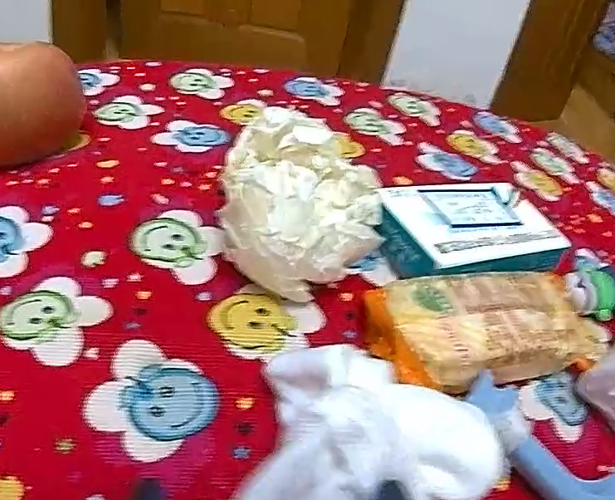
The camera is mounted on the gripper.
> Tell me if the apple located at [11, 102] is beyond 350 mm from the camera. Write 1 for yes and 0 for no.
0
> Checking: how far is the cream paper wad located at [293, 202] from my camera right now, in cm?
17.0 cm.
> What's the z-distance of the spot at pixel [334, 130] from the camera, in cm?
Close to 29.4 cm.
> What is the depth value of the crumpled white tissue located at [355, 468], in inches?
Looks like 4.1 in.
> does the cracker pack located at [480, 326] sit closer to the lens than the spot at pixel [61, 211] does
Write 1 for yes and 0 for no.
1
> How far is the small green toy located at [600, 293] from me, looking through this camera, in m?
The depth is 0.212 m.
